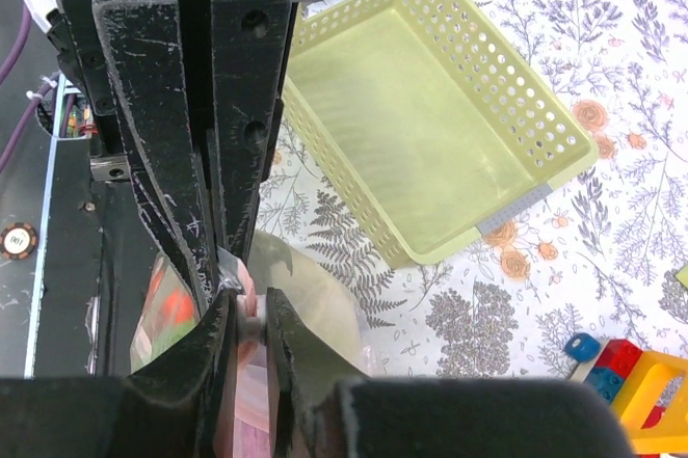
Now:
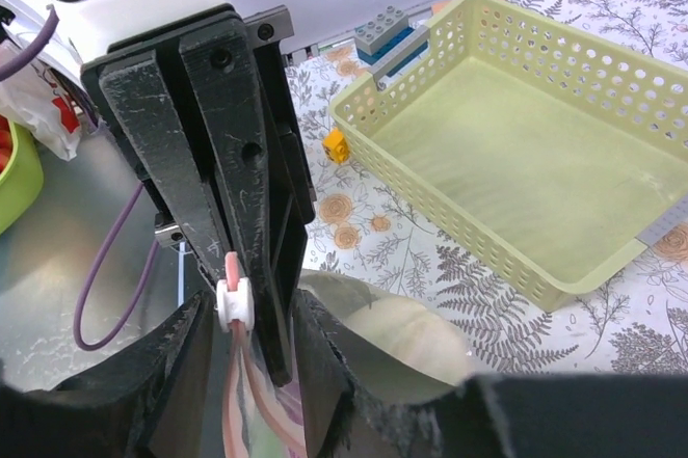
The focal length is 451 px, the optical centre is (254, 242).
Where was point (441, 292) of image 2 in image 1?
[312, 234]
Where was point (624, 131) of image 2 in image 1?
[491, 125]
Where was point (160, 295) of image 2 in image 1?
[22, 180]
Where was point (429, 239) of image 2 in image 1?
[313, 182]
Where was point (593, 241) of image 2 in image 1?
[442, 216]
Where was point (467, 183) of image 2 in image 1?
[358, 136]
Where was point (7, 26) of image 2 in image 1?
out of view
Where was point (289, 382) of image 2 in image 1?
hidden
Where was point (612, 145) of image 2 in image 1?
[479, 135]
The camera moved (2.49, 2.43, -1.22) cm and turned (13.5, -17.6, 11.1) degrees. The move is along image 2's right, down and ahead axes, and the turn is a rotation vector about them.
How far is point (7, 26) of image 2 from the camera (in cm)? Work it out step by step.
Match in image 1: out of view, so can't triangulate
Estimated depth ≈ 41.8 cm
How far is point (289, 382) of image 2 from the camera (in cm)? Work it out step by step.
Match in image 1: hidden, so can't triangulate
Estimated depth ≈ 16.4 cm
